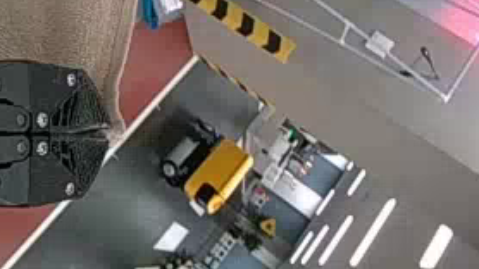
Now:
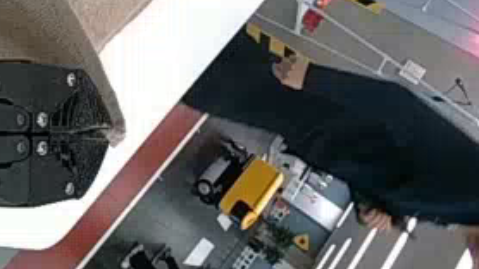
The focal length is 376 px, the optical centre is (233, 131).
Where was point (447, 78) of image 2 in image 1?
[413, 49]
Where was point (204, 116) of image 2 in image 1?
[163, 91]
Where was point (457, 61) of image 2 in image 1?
[427, 33]
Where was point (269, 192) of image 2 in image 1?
[237, 175]
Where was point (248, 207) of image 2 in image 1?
[214, 190]
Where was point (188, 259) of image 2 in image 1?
[159, 243]
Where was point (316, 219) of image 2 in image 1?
[296, 207]
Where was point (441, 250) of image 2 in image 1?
[412, 237]
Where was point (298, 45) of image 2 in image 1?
[257, 11]
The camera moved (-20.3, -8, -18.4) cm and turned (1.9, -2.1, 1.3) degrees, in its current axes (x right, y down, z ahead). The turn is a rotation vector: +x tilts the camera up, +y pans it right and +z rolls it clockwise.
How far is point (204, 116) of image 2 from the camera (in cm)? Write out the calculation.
In image 1: (163, 91)
Lens distortion: small
With the camera's turn undone = (163, 91) rotated by (-1.9, 2.1, -1.3) degrees = (177, 105)
Shift in x = 177 - 204 = -27 px
Pixels from centre = 177 - 233 = -56 px
Depth = (focal length * move right - pixels from centre * move ahead) / shift = (376 * (-20.3) - (-56) * (-18.4)) / (-27) = (-7632.8 - 1030.4) / (-27) = -8663.2 / (-27) = 320.9 cm
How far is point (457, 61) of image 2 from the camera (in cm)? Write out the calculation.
In image 1: (427, 33)
Lens distortion: small
With the camera's turn undone = (427, 33) rotated by (-1.9, 2.1, -1.3) degrees = (441, 40)
Shift in y = 40 - 61 = -21 px
Pixels from centre = 40 - 131 = -91 px
Depth = (focal length * move down - pixels from centre * move ahead) / shift = (376 * (-8) - (-91) * (-18.4)) / (-21) = (-3008 - 1674.4) / (-21) = -4682.4 / (-21) = 223.0 cm
